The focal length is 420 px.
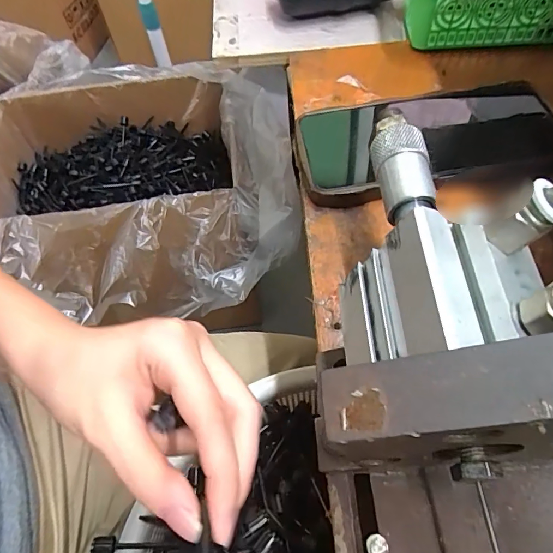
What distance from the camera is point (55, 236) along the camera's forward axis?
0.621 m

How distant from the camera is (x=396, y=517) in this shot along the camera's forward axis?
5.82 inches

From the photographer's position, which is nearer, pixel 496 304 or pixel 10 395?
pixel 496 304

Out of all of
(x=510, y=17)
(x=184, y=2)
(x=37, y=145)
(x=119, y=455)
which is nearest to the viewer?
(x=119, y=455)

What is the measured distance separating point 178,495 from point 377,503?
7.6cm

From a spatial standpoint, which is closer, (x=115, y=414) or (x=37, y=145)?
(x=115, y=414)

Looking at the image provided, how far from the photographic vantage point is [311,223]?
0.850 ft

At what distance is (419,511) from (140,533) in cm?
26.9

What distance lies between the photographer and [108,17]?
63.70 inches

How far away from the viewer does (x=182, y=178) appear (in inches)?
31.94

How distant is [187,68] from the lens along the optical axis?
0.797m

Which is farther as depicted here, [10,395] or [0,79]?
[0,79]

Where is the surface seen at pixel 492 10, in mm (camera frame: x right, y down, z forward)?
(157, -192, 313)

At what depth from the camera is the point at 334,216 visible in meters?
0.261

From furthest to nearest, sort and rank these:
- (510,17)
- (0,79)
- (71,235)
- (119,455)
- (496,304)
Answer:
(0,79) → (71,235) → (510,17) → (119,455) → (496,304)

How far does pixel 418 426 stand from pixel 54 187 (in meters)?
0.851

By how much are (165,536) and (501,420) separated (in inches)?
12.77

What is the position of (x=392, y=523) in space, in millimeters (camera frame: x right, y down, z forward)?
(43, 91, 147)

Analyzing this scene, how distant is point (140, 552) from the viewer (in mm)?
320

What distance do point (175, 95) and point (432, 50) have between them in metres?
0.601

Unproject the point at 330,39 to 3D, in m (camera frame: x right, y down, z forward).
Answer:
(0.046, -0.201, 0.369)

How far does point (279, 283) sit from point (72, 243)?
459mm

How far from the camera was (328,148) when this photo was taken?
0.494 metres
